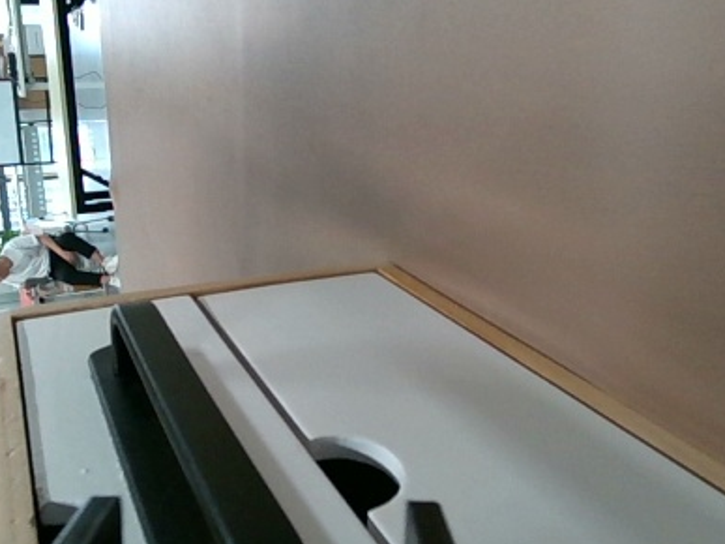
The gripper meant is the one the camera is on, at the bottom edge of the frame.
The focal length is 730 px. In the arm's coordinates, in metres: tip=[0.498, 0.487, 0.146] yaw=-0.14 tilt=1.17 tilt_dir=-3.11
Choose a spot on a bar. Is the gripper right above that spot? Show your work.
Bar: pixel (207, 473)
Spot straight below the gripper: (713, 409)
Offset right in the picture ≈ 0.002 m
Offset up in the picture ≈ 0.020 m (measured in the arm's xy plane; from this camera angle, the point appears below the landing spot)
Picture right, in the arm's axes = (cos(yaw), sin(yaw)) = (cos(-0.14), sin(-0.14)) = (0.990, -0.140)
Picture up, in the arm's axes = (-sin(yaw), cos(yaw)) = (0.140, 0.990)
Move = offset right × picture right + offset up × picture up = 0.002 × (0.990, -0.140) + 0.020 × (0.140, 0.990) = (0.005, 0.020) m
Goal = tip + move = (0.498, 0.487) + (0.005, 0.020) = (0.503, 0.507) m
Distance to move = √(0.005² + 0.020²) = 0.021 m
Lined up (within 0.02 m)? 0.021 ≥ 0.02, so no
